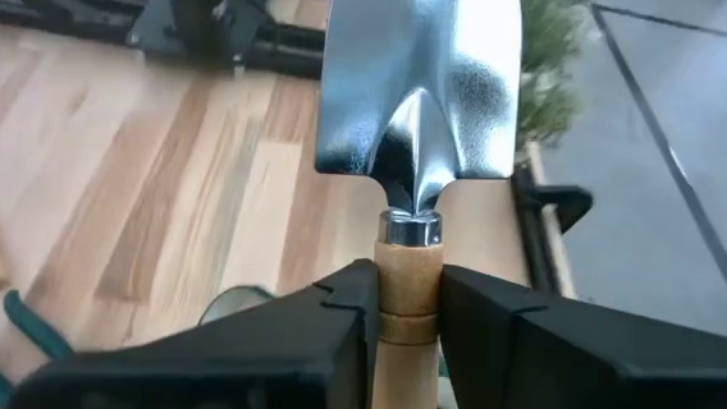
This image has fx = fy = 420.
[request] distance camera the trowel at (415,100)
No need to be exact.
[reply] 4 inches
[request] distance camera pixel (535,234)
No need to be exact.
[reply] 15 inches
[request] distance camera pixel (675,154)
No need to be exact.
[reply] 77 inches
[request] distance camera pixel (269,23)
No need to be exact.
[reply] 20 inches
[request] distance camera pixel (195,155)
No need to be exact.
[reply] 16 inches
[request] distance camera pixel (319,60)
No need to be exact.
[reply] 19 inches
